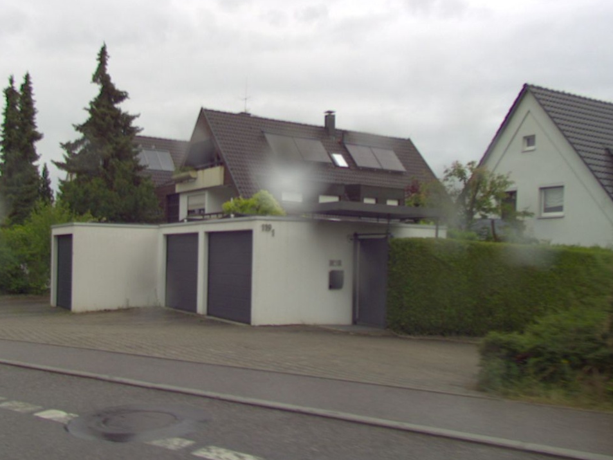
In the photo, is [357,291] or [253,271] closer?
[253,271]

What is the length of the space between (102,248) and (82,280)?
3.57ft

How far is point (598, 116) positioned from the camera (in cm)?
2884

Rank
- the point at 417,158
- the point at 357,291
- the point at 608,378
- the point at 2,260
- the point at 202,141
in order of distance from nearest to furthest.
the point at 608,378, the point at 357,291, the point at 2,260, the point at 202,141, the point at 417,158

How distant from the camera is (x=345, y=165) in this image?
39.9m

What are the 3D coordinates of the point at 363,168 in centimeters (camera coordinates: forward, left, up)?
(4073, -341, 363)

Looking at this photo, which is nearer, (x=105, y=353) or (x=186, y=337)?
(x=105, y=353)

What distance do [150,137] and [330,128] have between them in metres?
13.4

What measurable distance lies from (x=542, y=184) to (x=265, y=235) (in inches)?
635

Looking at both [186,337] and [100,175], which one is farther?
[100,175]

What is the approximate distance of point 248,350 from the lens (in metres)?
9.73

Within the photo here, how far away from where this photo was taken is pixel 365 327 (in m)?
15.4

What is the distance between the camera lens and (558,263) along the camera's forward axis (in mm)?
16860

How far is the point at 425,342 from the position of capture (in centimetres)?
1378

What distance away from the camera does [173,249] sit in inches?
739

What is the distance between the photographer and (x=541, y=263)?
16493 millimetres

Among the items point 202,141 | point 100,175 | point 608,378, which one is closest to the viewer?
point 608,378

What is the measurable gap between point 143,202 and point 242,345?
65.7 feet

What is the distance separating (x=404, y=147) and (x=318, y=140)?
7.90 m

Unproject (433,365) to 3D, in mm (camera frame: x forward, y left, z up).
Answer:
(9917, -1869, -1984)

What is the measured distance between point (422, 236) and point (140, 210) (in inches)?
707

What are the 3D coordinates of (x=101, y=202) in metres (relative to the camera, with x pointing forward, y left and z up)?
(28.88, 9.52, 1.25)

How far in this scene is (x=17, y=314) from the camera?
17676 millimetres
